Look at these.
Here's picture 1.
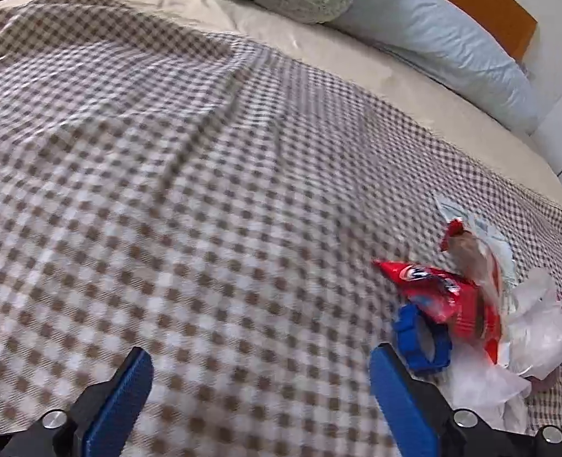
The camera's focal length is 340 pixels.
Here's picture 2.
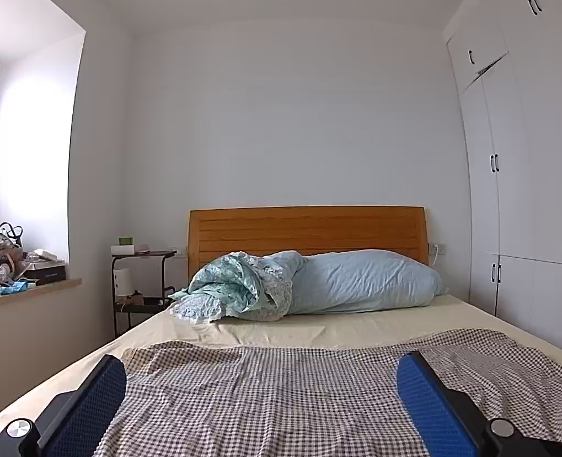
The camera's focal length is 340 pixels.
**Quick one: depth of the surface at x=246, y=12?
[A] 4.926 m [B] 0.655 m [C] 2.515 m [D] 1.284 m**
[C] 2.515 m

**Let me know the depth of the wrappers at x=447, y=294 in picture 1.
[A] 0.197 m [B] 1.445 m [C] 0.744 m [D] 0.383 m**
[A] 0.197 m

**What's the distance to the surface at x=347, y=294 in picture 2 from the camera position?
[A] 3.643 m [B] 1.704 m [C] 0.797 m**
[B] 1.704 m

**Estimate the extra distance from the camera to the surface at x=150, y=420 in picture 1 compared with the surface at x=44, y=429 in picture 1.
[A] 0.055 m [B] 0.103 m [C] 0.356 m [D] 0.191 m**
[A] 0.055 m

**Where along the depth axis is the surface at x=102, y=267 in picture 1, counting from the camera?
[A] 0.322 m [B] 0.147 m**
[B] 0.147 m

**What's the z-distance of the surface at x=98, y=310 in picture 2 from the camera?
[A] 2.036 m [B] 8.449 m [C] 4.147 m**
[A] 2.036 m

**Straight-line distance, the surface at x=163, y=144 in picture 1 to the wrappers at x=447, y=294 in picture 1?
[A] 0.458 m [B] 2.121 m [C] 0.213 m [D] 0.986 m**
[C] 0.213 m

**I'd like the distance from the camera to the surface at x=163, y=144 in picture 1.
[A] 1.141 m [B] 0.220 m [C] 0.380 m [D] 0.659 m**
[B] 0.220 m

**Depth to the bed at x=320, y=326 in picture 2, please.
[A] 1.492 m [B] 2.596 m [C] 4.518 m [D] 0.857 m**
[A] 1.492 m

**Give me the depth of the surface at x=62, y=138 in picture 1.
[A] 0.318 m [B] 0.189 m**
[B] 0.189 m

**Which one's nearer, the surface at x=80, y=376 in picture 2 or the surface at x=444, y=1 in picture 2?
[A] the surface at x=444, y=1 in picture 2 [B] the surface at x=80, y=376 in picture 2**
[B] the surface at x=80, y=376 in picture 2

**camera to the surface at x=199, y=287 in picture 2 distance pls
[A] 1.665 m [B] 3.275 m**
[A] 1.665 m

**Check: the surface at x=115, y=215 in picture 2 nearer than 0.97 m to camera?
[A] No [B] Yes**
[A] No

